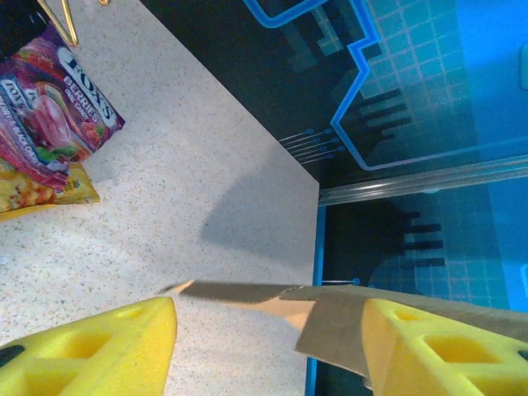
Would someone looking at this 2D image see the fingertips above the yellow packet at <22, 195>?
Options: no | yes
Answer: no
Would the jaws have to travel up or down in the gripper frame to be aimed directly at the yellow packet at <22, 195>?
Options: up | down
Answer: down
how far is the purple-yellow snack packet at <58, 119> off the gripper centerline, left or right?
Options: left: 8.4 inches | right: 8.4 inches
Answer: left: 8.4 inches
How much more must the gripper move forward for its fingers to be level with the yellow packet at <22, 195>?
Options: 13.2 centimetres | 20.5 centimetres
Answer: 20.5 centimetres
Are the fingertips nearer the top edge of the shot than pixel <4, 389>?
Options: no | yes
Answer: yes
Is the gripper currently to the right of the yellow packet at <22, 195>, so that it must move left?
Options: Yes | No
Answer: Yes
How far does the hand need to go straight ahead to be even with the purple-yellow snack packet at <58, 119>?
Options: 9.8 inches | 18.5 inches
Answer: 9.8 inches
